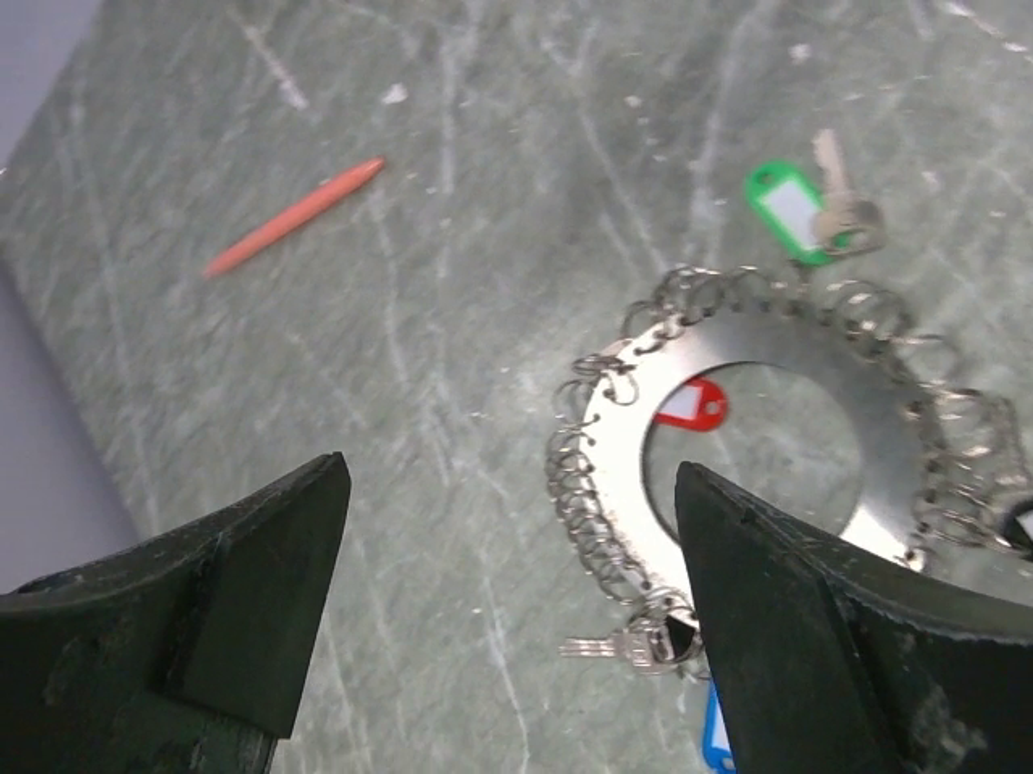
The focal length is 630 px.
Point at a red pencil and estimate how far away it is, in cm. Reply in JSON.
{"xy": [349, 181], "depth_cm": 34.7}
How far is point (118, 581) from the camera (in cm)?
7.6
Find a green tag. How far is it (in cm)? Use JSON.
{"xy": [783, 197], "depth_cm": 25.8}
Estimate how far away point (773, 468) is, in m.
0.26
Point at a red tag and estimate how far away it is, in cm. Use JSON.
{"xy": [698, 407], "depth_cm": 26.9}
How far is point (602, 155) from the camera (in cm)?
29.3
